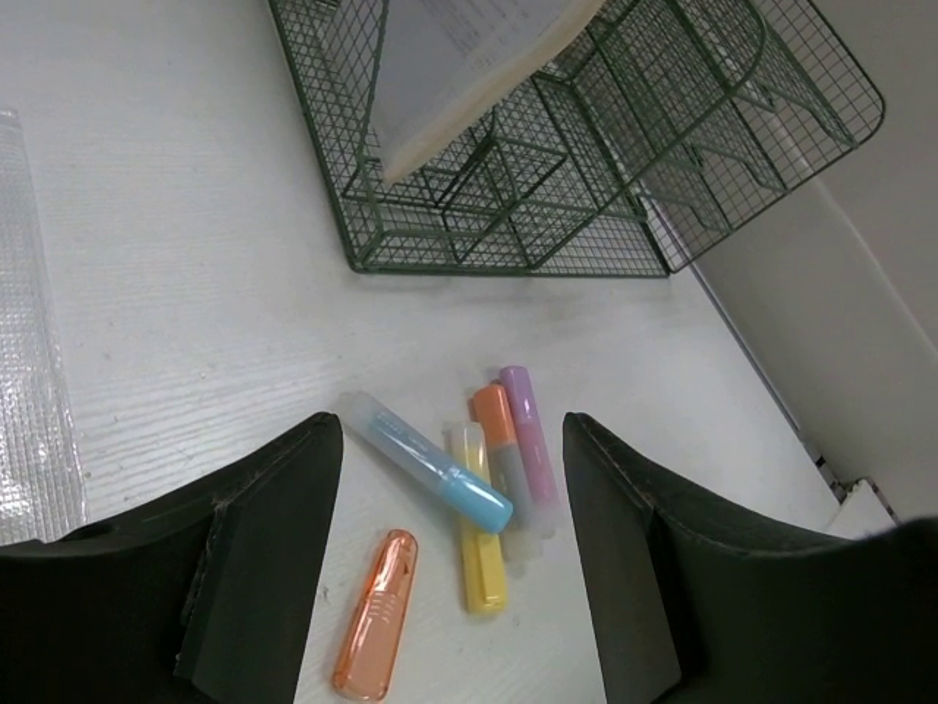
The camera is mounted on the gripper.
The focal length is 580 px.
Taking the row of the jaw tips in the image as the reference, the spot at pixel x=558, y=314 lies above it.
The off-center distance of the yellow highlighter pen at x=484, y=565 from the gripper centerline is 0.5 inches right.
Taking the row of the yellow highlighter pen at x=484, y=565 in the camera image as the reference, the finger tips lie above it.
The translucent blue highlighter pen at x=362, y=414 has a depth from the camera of 13.3 inches.
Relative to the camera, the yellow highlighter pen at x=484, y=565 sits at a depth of 13.1 inches.
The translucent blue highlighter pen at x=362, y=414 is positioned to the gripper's left.
